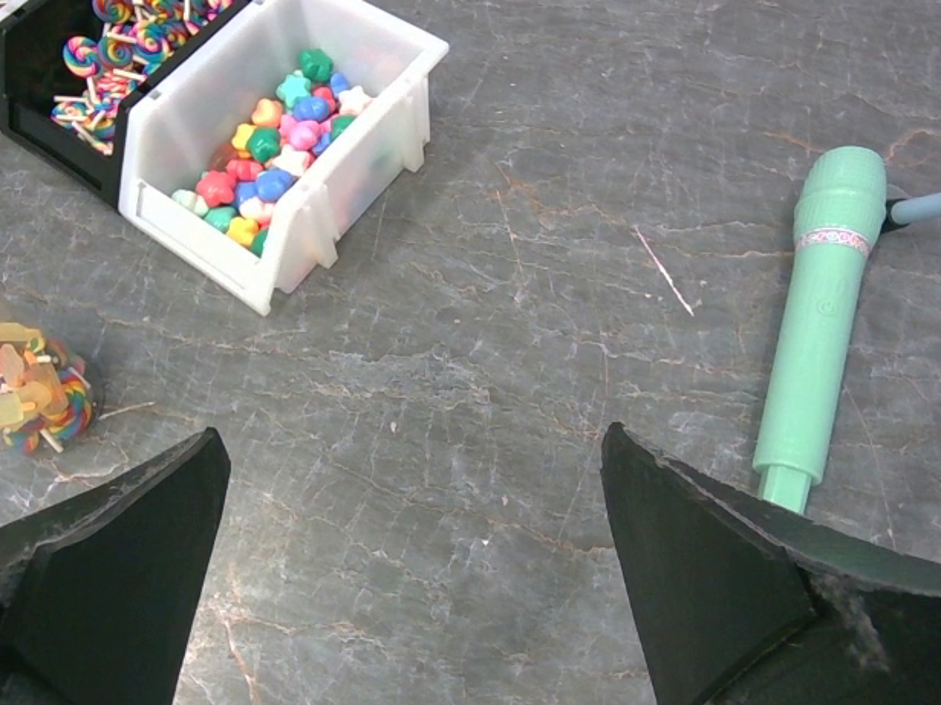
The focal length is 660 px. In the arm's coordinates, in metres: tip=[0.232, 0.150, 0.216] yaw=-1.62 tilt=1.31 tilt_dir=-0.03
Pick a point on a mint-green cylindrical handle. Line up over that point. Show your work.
Mint-green cylindrical handle: at (843, 194)
Where the gripper would land: (437, 568)
Offset right in the picture ≈ 0.230 m
Offset up in the picture ≈ 0.194 m
Picture right, in the arm's axes = (cos(yaw), sin(yaw)) = (cos(-1.62), sin(-1.62)) = (-0.049, -0.999)
Picture up, in the arm's axes = (-sin(yaw), cos(yaw)) = (0.999, -0.049)
Move = offset right × picture right + offset up × picture up = 0.230 × (-0.049, -0.999) + 0.194 × (0.999, -0.049) = (0.183, -0.239) m
Target = tip + move = (0.232, 0.150) + (0.183, -0.239) = (0.415, -0.089) m
Length of the move = √(0.183² + (-0.239)²) = 0.301 m
Lined up to begin with (within 0.02 m)? 0.301 ≥ 0.02, so no
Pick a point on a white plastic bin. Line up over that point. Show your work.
White plastic bin: at (383, 52)
Where the gripper would land: (437, 568)
Offset right in the picture ≈ -0.029 m
Offset up in the picture ≈ 0.295 m
Picture right, in the arm's axes = (cos(yaw), sin(yaw)) = (cos(-1.62), sin(-1.62)) = (-0.049, -0.999)
Picture up, in the arm's axes = (-sin(yaw), cos(yaw)) = (0.999, -0.049)
Move = offset right × picture right + offset up × picture up = -0.029 × (-0.049, -0.999) + 0.295 × (0.999, -0.049) = (0.296, 0.015) m
Target = tip + move = (0.232, 0.150) + (0.296, 0.015) = (0.528, 0.165) m
Length of the move = √(0.296² + 0.015²) = 0.296 m
Lined up to begin with (within 0.02 m)? 0.296 ≥ 0.02, so no
